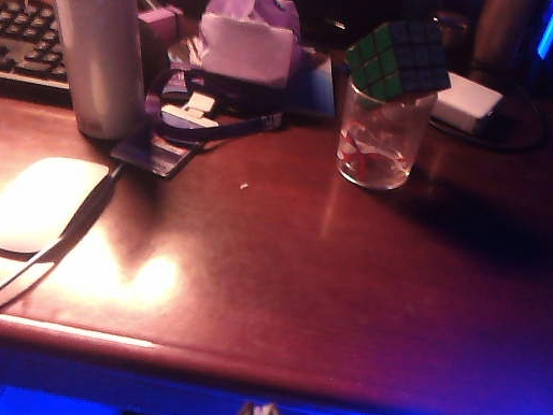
Tell me how far into the scene the spot at pixel (394,166) sits, measured from the camera. Use cm. A rough figure will do. Reply in plain English.

Depth: 44 cm.

Tell me how far into the scene the spot at pixel (48,291) sits, measured from the camera. Use cm. A rough figure will do. Reply in plain English.

Depth: 34 cm.

Tell me how far into the scene the spot at pixel (309,197) sits, measured from the camera. Use cm. A rough figure will do. Reply in plain English.

Depth: 44 cm.

Tell me how far into the scene the spot at pixel (135,386) sits, measured from the camera. Use cm. A rough figure will do. Reply in plain English.

Depth: 32 cm.

Tell me how far into the scene the spot at pixel (482,58) sits, measured from the camera. Use cm. A rough figure will do. Reply in plain English.

Depth: 65 cm.

Tell me how far into the scene the spot at pixel (131,134) sits, measured from the camera. Use cm. A rough figure will do. Reply in plain English.

Depth: 48 cm.

What is the depth value of the spot at pixel (90,173)? Use cm. A rough figure will do. Reply in plain English.

Depth: 42 cm.

In the actual world, the spot at pixel (309,197) is how far from the spot at pixel (131,134)? Use cm. A rough figure will do. Reply in plain English.

I get 18 cm.

